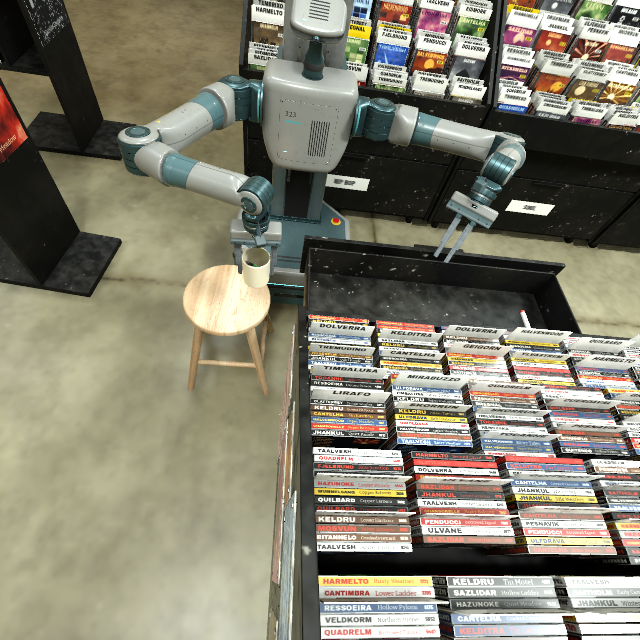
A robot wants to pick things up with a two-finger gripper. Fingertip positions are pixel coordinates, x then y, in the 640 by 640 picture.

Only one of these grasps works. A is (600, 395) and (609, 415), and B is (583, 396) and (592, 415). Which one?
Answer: B

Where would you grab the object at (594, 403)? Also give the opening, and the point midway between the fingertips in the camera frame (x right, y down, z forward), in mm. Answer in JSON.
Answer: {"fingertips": [[579, 394], [589, 416]], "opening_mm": 46, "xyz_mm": [532, 172, 750]}

